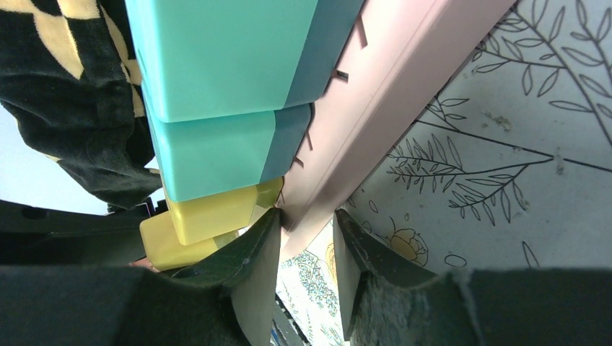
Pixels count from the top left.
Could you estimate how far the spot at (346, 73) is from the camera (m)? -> It's 0.081 m away.
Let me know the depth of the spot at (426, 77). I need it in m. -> 0.078 m or so.
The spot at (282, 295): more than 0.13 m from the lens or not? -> Yes.
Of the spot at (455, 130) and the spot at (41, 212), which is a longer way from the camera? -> My answer is the spot at (41, 212).
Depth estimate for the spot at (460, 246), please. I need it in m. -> Roughly 0.099 m.
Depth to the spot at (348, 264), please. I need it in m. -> About 0.090 m.
